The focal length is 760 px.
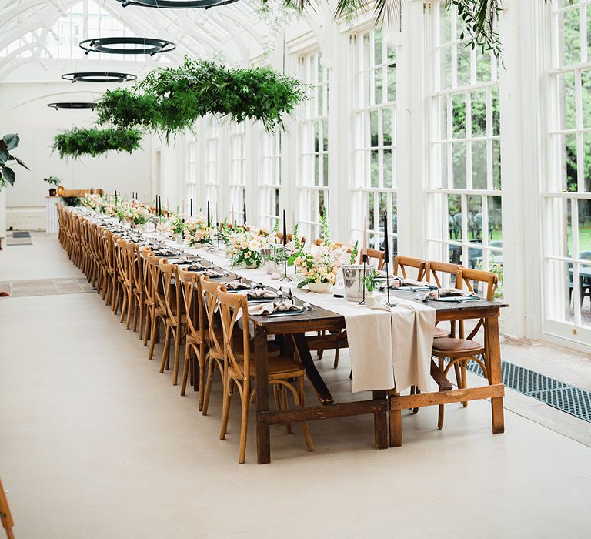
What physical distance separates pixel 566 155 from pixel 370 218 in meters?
3.54

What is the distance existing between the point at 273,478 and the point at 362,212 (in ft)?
21.0

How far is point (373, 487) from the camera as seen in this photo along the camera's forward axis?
346 centimetres

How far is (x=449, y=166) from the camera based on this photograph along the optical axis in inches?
303

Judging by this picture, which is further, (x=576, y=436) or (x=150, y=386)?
(x=150, y=386)

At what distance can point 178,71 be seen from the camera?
6102 millimetres

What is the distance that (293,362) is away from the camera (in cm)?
418

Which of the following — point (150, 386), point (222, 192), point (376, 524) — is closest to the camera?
point (376, 524)

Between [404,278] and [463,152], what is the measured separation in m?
2.27

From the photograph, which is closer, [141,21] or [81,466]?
[81,466]

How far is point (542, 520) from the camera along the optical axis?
3.06 m

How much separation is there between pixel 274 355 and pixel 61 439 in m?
1.27

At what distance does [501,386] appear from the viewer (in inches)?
163

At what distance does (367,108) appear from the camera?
941 centimetres

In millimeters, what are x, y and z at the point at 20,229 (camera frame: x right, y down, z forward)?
(-8214, -1206, 22766)

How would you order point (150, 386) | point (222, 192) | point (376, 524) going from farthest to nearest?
point (222, 192), point (150, 386), point (376, 524)

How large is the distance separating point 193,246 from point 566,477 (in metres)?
5.43

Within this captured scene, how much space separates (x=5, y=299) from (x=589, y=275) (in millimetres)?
6922

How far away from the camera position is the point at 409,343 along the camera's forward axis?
4.02m

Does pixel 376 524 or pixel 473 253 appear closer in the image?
pixel 376 524

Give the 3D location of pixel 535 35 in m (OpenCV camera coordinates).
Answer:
(1.98, -1.92, 6.27)

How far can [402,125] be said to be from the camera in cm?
819

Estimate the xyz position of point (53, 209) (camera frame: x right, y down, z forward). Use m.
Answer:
(-6.79, -1.67, 21.41)
